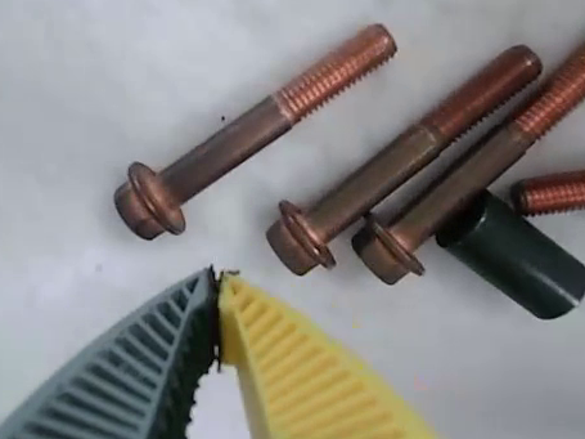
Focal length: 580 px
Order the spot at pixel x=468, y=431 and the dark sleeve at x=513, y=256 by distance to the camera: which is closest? It's the dark sleeve at x=513, y=256.
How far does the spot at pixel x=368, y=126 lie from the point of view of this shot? About 6.0 inches.
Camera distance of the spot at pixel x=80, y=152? The camera is 6.0 inches from the spot at pixel x=80, y=152.
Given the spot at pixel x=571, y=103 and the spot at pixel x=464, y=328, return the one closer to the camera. The closer one is the spot at pixel x=571, y=103.
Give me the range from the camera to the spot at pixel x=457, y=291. Around 6.7 inches.
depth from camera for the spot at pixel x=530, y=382 Its depth is about 7.2 inches.
